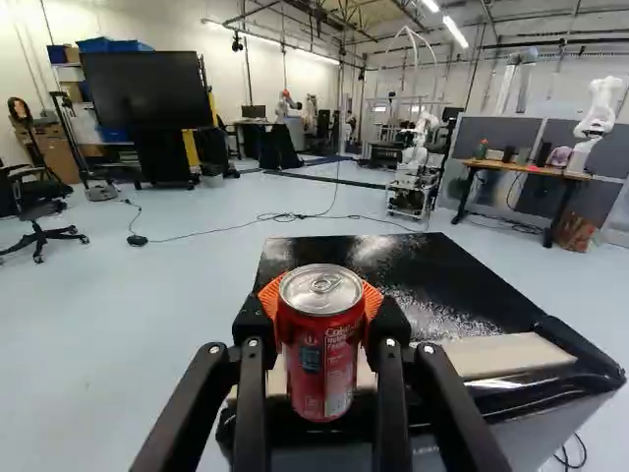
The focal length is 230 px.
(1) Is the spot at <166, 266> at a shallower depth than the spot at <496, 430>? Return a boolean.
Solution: false
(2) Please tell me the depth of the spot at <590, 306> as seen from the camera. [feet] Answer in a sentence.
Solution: It's 5.3 ft away.
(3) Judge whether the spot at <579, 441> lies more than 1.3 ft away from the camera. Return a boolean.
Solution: true
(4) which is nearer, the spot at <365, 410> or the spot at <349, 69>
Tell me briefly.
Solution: The spot at <365, 410>, I think.
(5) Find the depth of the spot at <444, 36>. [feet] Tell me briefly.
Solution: Looks like 21.4 ft.
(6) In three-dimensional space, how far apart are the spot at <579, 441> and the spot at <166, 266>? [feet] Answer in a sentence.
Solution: I'd say 8.3 ft.
